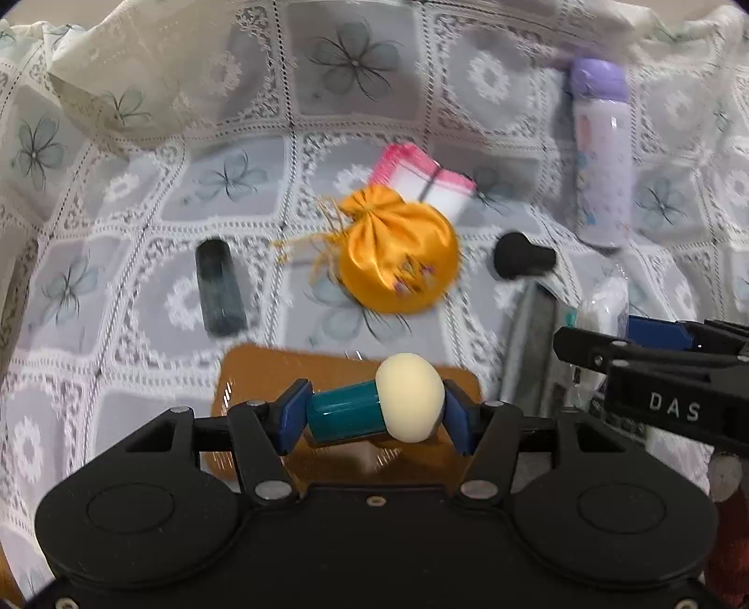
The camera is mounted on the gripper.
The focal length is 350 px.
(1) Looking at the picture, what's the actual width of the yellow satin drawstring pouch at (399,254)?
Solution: Around 78 mm across.
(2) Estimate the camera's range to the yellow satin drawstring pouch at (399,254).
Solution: The yellow satin drawstring pouch at (399,254) sits about 215 mm away.
